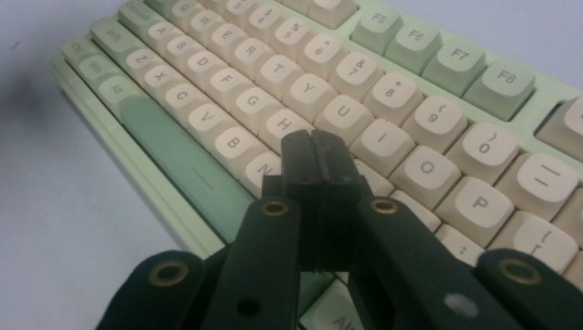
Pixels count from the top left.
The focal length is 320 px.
Operator: Which has the larger depth value, the spot at pixel (293,97) or the spot at pixel (3,31)?
A. the spot at pixel (3,31)
B. the spot at pixel (293,97)
Robot: A
Operator: At what distance from the camera does the spot at pixel (249,213) appear?
A. 72 mm
B. 153 mm
C. 325 mm
Robot: A
Operator: Okay, the spot at pixel (136,81) versus the spot at pixel (100,302): which one's closer to the camera?
A. the spot at pixel (100,302)
B. the spot at pixel (136,81)
Robot: A
Operator: What's the depth to the spot at pixel (198,201)?
A. 82 mm
B. 175 mm
C. 120 mm
Robot: C
Operator: Can you tell how far the spot at pixel (577,26) is from the camera?
A. 285 mm
B. 177 mm
Robot: B
Operator: Find the distance between the spot at pixel (100,302) and the spot at pixel (249,213).
A. 60 mm
B. 103 mm
Robot: B
